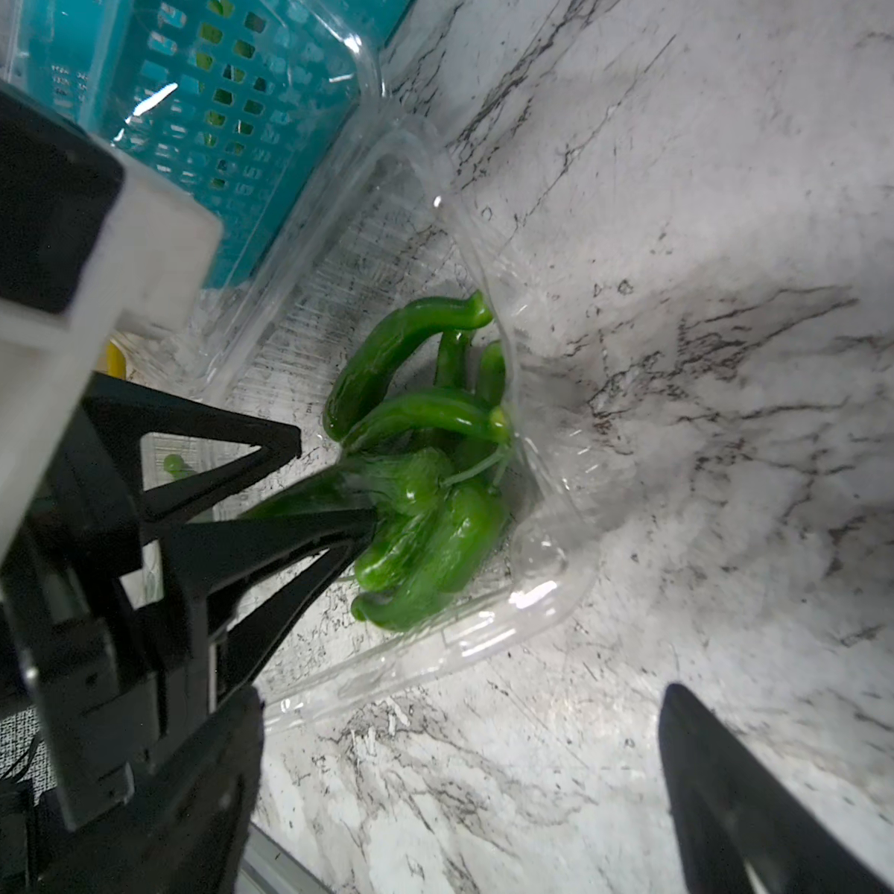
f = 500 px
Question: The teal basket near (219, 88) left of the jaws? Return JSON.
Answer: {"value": true}

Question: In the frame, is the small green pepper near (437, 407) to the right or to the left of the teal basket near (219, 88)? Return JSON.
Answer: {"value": "right"}

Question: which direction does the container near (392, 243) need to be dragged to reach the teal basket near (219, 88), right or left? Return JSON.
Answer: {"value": "left"}

